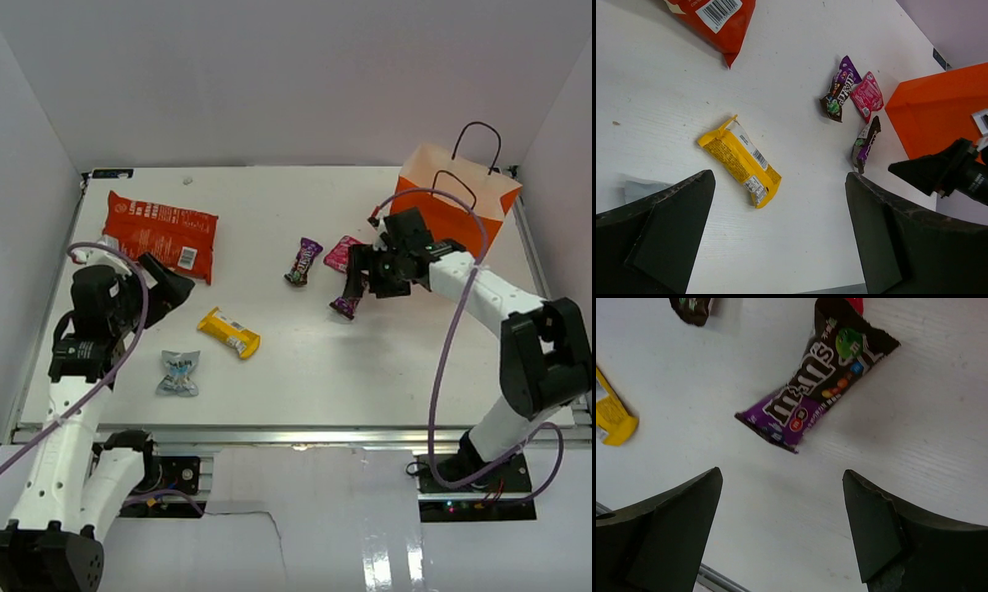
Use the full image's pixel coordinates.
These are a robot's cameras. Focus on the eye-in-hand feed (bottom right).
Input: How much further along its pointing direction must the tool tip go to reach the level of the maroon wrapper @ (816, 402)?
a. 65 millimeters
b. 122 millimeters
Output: a
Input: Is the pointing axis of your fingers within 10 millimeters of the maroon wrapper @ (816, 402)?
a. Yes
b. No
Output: b
